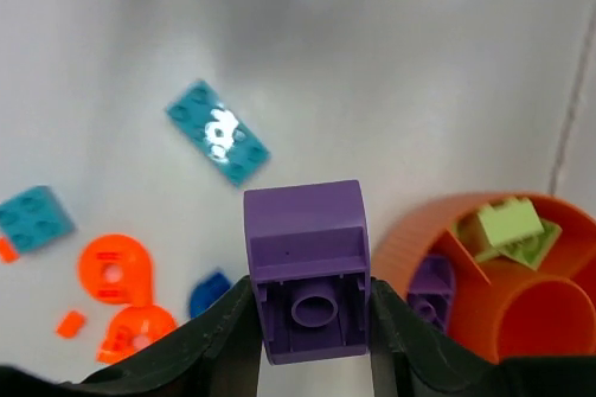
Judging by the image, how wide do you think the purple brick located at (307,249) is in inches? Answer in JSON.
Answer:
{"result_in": 1.3}
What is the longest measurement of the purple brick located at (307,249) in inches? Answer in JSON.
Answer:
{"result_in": 2.1}
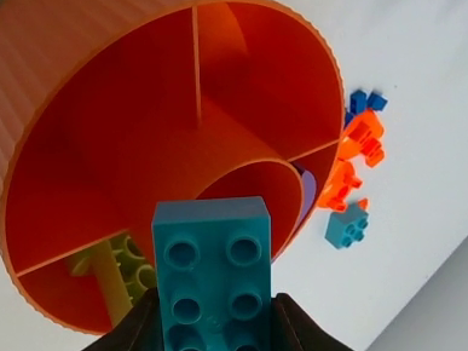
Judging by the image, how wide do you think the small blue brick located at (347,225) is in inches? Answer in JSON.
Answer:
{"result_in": 1.7}
